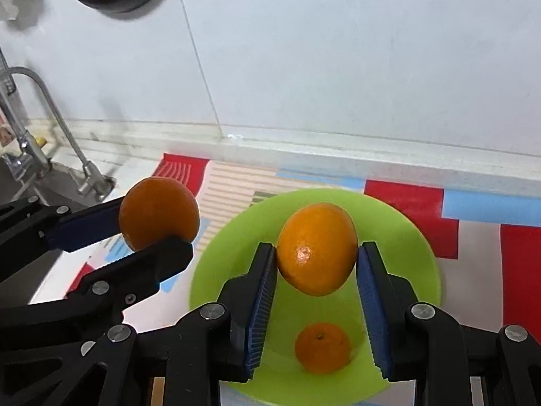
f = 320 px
**If the orange seen at 318,238 were shoved sideways into the sink tap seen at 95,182, which side of the orange seen at 318,238 would take the hit, left or right, as the camera sees it?**
left

**Counting objects from the left edge of the photo, would the sink tap be counted before the orange seen at 318,238?**
yes

**Would a stick that only spans the distance from the camera to the sink tap be long enough to touch the orange seen at 318,238 from the camera?**
yes

